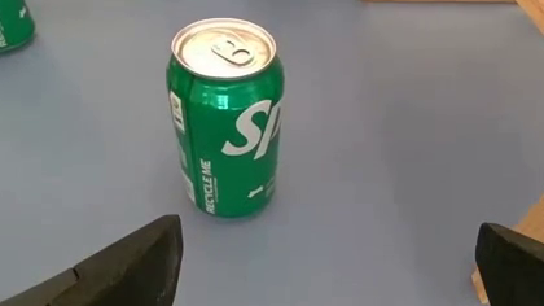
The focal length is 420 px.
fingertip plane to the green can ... 12 cm.
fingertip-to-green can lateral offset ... Left 5 cm.
